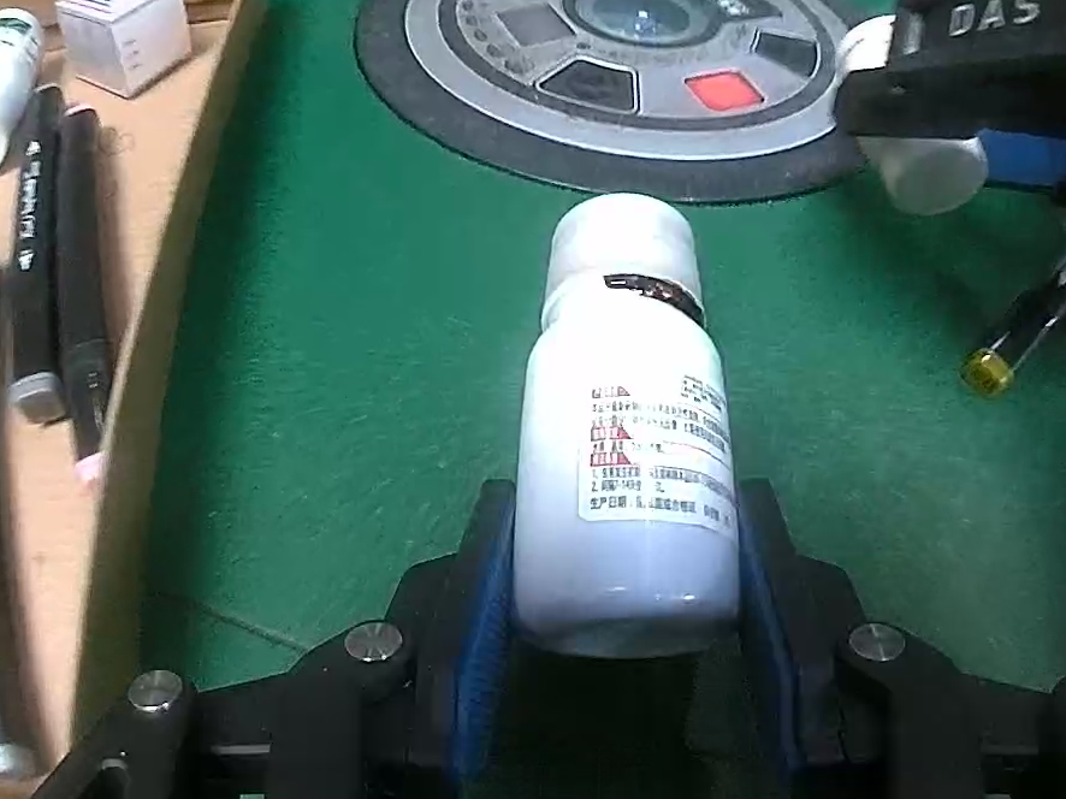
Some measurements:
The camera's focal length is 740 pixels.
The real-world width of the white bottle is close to 3 cm.
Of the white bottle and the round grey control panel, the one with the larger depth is the round grey control panel.
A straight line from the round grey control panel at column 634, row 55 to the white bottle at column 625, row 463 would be 19 cm long.
